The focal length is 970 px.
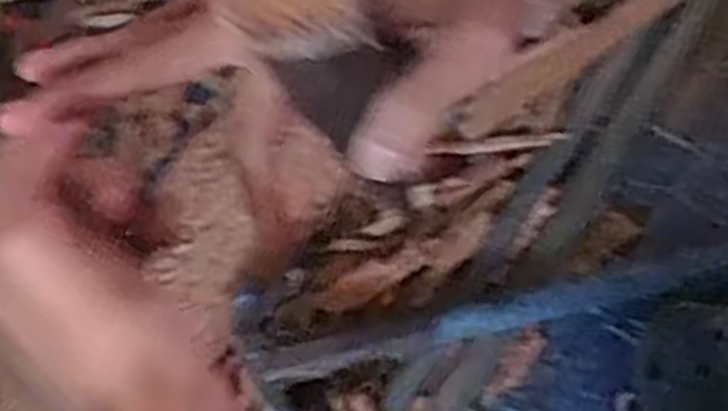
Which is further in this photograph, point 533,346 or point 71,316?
point 533,346

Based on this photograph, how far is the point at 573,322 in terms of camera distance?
0.664 m

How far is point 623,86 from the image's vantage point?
0.731 meters

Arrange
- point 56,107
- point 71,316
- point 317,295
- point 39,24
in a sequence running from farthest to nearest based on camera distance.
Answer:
point 39,24, point 317,295, point 56,107, point 71,316

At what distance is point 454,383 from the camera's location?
66.8cm

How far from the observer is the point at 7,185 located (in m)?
0.299

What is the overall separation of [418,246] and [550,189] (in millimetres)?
102

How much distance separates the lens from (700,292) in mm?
670

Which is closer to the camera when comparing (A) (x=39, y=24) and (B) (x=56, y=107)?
(B) (x=56, y=107)

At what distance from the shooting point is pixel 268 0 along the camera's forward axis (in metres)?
0.247

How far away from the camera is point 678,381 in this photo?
2.128 feet

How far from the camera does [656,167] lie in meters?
0.723

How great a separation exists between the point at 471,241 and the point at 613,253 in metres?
0.100

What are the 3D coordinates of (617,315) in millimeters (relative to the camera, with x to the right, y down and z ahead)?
(167, 72, 666)

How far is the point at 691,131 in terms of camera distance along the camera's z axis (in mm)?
734

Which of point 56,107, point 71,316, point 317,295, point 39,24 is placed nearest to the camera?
point 71,316

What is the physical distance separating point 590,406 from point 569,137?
7.57 inches

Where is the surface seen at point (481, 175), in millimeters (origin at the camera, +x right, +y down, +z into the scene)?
(83, -21, 707)

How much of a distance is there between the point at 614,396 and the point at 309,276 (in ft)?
0.702

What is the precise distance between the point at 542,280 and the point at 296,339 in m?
0.174

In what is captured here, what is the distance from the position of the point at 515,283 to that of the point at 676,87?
19.7cm

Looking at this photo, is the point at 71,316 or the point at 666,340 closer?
the point at 71,316

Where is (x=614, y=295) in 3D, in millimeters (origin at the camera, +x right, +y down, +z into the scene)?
(166, 60, 670)
